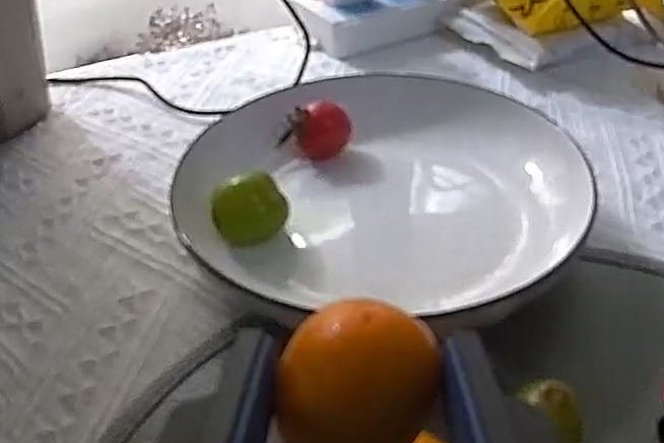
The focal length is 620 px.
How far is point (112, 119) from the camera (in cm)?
35.3
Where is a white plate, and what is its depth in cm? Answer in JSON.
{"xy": [456, 198], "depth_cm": 27.8}
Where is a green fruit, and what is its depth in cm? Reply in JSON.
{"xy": [247, 207], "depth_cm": 24.2}
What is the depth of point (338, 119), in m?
0.30
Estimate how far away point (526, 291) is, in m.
0.20
